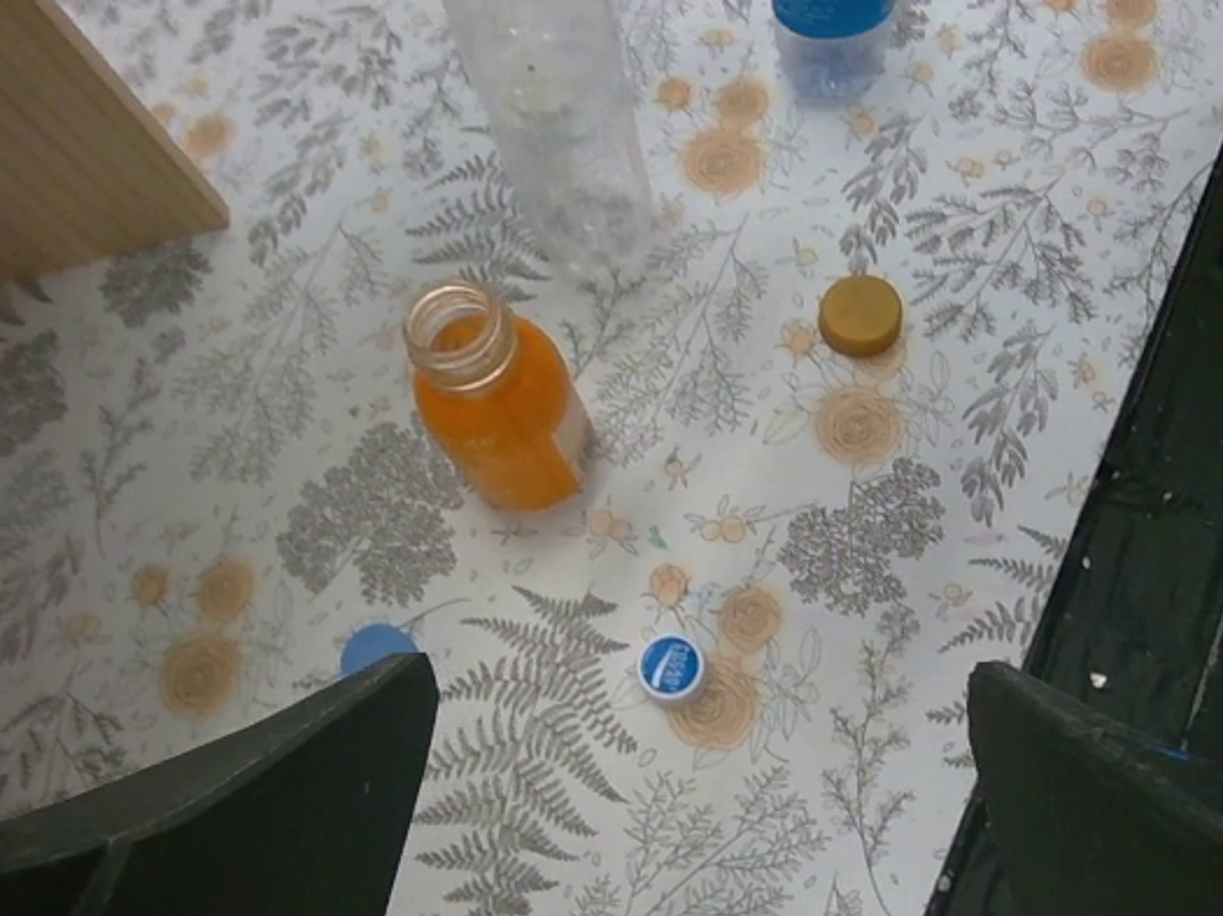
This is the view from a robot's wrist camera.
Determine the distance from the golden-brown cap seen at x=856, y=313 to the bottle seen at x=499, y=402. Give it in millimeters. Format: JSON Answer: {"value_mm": 183}
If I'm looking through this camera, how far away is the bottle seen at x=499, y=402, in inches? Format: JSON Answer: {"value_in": 14}
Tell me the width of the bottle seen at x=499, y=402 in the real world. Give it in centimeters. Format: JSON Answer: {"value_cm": 6}
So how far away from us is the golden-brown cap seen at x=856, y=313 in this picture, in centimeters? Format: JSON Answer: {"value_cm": 44}
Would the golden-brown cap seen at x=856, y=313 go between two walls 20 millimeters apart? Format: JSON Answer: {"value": false}
